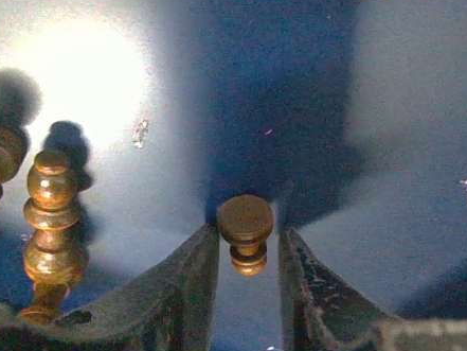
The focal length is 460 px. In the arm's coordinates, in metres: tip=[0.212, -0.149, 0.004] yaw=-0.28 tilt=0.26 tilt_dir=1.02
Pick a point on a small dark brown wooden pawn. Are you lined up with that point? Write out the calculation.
Small dark brown wooden pawn: at (56, 259)
Going straight down, the gripper lands at: (247, 228)
Error right in the picture ≈ -0.056 m
Error up in the picture ≈ 0.003 m
Picture right, in the arm's axes = (cos(yaw), sin(yaw)) = (cos(-0.28), sin(-0.28)) = (0.961, -0.276)
Picture up, in the arm's axes = (-sin(yaw), cos(yaw)) = (0.276, 0.961)
Move = error right × picture right + error up × picture up = -0.056 × (0.961, -0.276) + 0.003 × (0.276, 0.961) = (-0.053, 0.018) m
Target = tip + move = (0.212, -0.149) + (-0.053, 0.018) = (0.159, -0.131) m
Distance to move = √((-0.053)² + 0.018²) = 0.056 m
Lined up (within 0.02 m)? 0.056 ≥ 0.02, so no
